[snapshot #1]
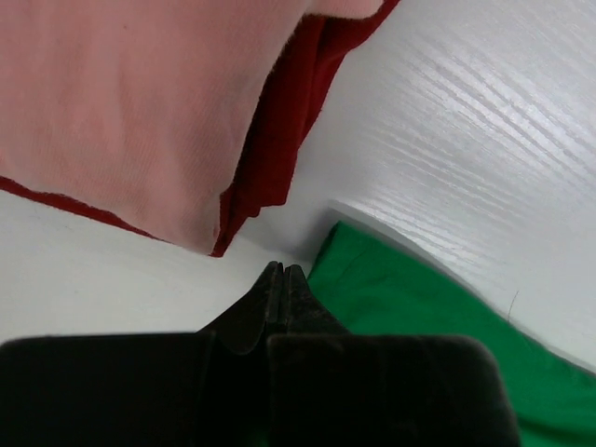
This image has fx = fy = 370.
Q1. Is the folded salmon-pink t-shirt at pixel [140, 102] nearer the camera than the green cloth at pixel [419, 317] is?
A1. Yes

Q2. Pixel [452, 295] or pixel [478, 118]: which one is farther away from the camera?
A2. Pixel [452, 295]

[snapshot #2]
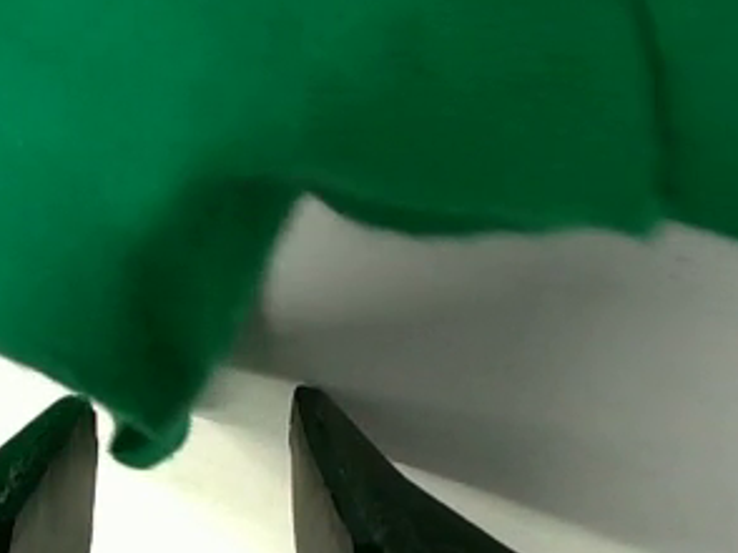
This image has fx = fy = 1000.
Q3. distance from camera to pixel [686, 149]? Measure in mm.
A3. ~103 mm

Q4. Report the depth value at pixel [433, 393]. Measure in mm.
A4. ~139 mm

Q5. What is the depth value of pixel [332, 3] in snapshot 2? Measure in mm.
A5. ~103 mm

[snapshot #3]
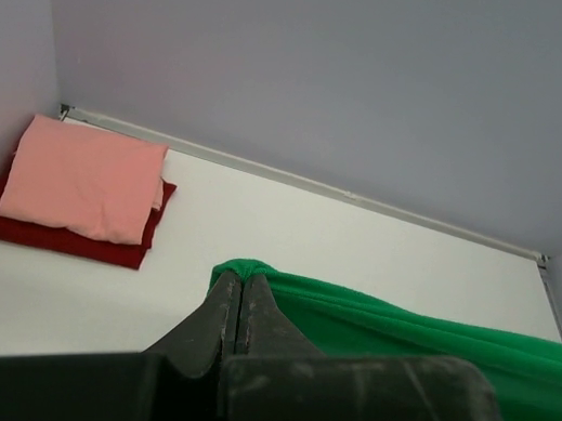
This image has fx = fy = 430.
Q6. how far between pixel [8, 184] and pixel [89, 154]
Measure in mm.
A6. ~131 mm

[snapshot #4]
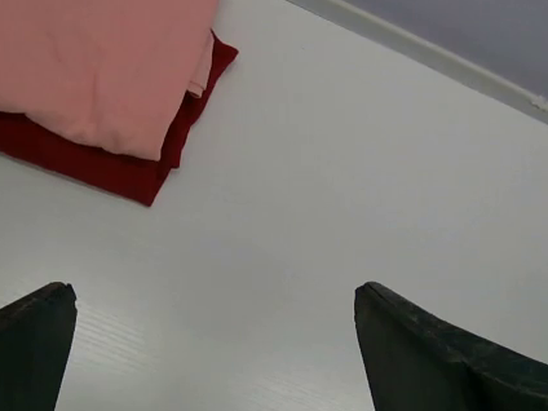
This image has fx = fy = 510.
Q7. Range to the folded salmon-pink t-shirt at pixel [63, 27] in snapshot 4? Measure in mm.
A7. ~399 mm

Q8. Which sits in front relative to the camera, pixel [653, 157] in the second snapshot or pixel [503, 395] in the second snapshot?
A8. Pixel [653, 157] in the second snapshot

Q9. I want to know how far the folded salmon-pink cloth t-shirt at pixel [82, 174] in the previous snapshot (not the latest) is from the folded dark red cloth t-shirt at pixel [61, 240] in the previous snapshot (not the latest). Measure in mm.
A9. ~109 mm

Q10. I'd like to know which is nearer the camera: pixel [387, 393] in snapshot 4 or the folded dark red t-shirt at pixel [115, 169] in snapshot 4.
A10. Pixel [387, 393] in snapshot 4

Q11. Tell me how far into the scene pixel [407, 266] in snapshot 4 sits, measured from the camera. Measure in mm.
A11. ~497 mm

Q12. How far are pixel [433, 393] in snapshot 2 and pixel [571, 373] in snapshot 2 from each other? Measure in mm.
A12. ~20 mm

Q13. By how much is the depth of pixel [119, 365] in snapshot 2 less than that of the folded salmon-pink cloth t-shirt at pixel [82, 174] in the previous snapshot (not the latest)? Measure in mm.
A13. 518 mm

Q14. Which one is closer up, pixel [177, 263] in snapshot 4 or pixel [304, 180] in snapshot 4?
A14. Pixel [177, 263] in snapshot 4

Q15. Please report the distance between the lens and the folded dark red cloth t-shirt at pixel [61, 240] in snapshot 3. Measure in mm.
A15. ~621 mm

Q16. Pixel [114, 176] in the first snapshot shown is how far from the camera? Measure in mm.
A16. ~84 mm

